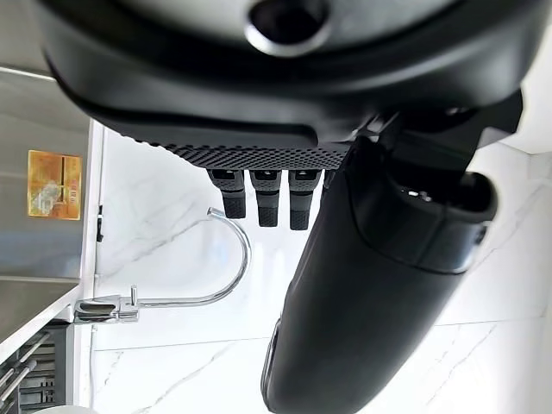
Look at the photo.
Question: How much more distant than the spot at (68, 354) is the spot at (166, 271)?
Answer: ~13.7 centimeters

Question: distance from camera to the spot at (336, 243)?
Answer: ~6.8 centimeters

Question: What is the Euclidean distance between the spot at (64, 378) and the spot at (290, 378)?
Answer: ~57.4 centimeters

